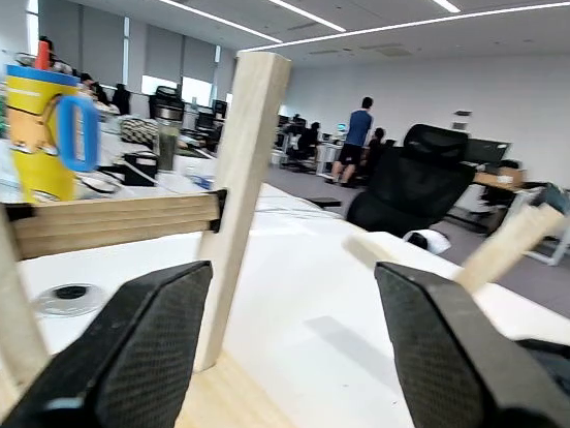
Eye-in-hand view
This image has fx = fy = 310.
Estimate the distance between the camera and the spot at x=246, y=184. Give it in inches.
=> 8.4 in
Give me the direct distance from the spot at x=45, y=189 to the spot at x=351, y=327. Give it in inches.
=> 18.3 in
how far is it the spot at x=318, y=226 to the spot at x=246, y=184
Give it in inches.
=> 19.9 in
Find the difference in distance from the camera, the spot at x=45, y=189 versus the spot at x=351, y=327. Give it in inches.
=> 4.6 in
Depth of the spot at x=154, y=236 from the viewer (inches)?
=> 7.3 in
